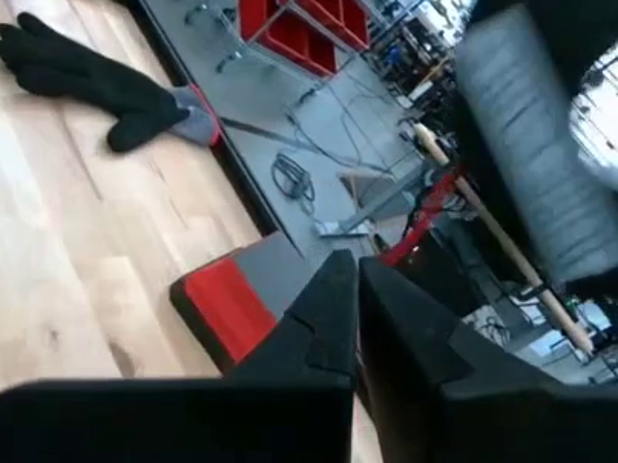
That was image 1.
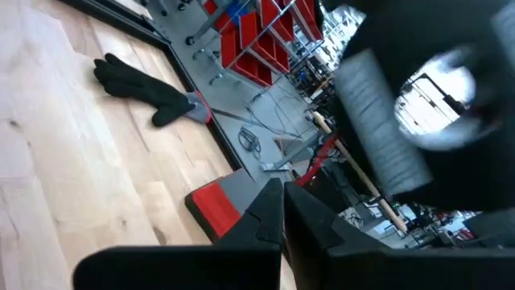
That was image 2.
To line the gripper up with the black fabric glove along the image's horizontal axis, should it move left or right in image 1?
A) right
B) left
B
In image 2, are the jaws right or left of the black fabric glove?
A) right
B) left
A
